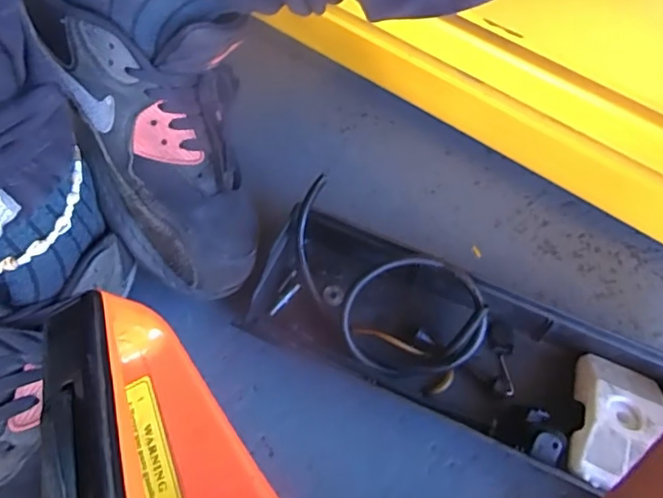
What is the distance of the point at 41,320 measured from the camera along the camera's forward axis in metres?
0.320

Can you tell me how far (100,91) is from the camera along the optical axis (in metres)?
0.316

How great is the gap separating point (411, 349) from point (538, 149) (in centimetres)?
18.0

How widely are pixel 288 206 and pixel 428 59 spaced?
17.3 cm

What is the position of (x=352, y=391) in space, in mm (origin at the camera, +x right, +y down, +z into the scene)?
(14, 92, 401)

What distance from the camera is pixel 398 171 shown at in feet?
1.525

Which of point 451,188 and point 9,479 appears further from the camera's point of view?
point 451,188

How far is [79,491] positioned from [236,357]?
0.191 m

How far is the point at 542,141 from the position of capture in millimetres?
420

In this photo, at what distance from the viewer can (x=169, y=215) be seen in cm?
35.1

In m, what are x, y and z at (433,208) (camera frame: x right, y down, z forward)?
(0.082, -0.035, 0.453)

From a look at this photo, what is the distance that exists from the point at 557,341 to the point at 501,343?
1.48 inches

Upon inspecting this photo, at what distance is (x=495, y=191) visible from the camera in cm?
45.5

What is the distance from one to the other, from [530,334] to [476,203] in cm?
10.9

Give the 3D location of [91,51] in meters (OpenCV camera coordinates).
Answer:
(-0.132, -0.109, 0.298)

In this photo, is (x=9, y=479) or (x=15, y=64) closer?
(x=15, y=64)

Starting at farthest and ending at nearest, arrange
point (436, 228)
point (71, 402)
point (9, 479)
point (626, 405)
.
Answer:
point (436, 228) > point (626, 405) > point (9, 479) > point (71, 402)

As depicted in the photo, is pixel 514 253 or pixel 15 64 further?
pixel 514 253

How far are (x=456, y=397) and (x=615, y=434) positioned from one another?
94 millimetres

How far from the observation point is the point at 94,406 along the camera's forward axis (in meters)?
0.229

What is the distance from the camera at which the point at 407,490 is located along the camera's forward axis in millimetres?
375

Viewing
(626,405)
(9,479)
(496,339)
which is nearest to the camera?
(9,479)

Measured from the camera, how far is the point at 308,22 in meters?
0.455
